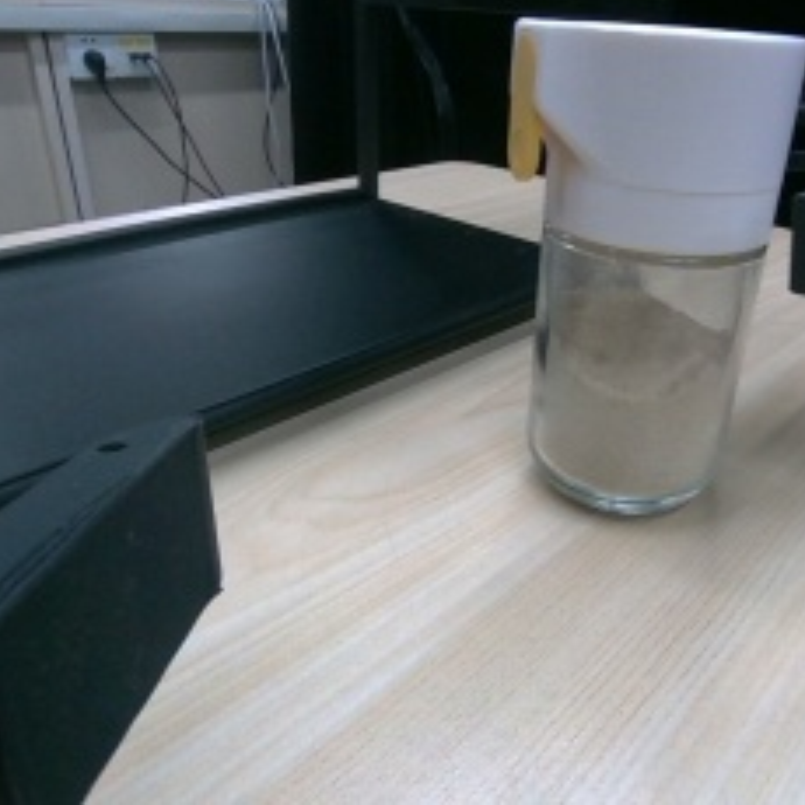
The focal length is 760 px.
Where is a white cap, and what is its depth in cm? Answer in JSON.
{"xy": [652, 106], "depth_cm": 18.1}
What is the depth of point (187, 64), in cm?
149.8
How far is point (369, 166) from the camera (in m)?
0.552
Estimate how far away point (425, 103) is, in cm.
149.6
